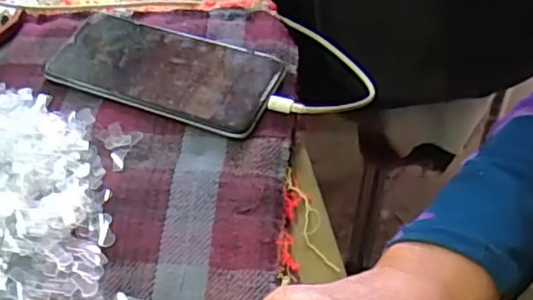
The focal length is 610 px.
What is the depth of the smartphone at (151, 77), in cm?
43.1
